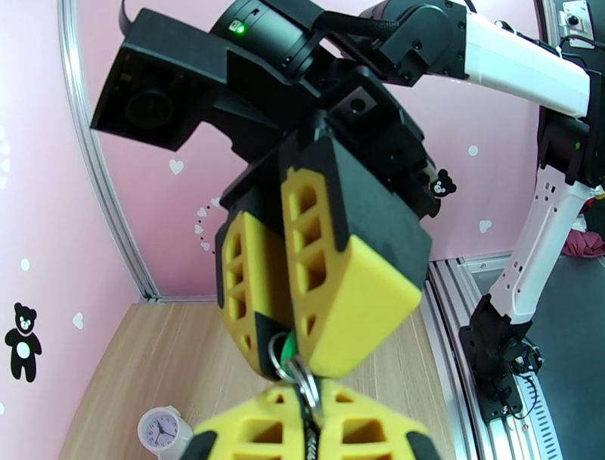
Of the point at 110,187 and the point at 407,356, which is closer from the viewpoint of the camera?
the point at 407,356

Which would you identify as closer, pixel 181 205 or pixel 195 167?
pixel 195 167

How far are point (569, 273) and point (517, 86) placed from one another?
62.3cm

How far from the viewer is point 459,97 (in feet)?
1.66

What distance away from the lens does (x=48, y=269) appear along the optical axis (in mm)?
462

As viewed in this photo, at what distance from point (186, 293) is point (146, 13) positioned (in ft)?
2.70

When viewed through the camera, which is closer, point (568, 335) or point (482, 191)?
point (568, 335)

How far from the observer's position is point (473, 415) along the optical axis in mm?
364

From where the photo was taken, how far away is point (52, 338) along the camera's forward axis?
0.43m

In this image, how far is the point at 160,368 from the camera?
0.53 meters

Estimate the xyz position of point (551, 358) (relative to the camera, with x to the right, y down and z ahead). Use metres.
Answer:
(0.425, 0.213, 0.391)

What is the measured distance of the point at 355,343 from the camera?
0.08 m

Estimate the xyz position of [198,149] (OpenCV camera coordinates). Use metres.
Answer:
(-0.230, -0.180, 0.607)

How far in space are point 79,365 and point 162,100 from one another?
26.93 inches

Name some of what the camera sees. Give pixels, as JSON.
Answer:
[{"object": "keyring", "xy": [301, 376]}]

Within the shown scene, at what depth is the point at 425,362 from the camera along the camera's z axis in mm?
471

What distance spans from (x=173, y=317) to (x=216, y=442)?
0.69m

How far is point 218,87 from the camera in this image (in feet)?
0.28
